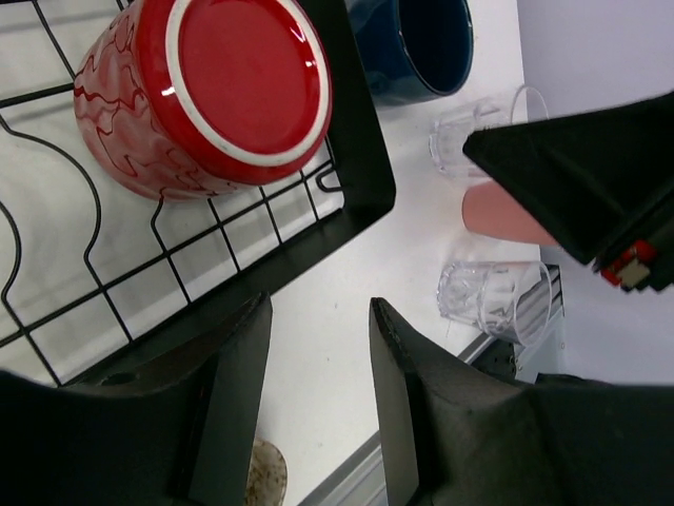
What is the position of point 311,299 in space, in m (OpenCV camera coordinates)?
(-0.019, 0.034, 0.322)

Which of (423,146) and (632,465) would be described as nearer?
(632,465)

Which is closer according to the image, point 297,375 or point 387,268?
point 297,375

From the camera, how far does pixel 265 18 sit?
0.509 ft

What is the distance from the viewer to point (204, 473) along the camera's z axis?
0.258 feet

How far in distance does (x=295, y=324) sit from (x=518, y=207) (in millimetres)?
252

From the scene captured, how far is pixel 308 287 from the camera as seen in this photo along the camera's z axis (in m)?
0.319

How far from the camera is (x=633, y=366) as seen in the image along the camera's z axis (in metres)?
0.630

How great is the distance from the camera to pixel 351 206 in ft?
1.007

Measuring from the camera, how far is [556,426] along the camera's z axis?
0.101 ft

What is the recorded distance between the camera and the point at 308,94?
170 millimetres

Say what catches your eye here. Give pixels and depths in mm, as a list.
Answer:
- pink tumbler (506, 216): 419 mm

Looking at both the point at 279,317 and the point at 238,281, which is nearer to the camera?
the point at 238,281

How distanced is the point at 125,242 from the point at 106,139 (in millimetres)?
70

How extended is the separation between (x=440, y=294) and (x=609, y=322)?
374 millimetres

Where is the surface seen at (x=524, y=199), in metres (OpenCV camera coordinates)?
(0.084, -0.025, 0.183)

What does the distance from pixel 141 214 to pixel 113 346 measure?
7.5cm

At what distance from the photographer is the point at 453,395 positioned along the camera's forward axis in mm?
64
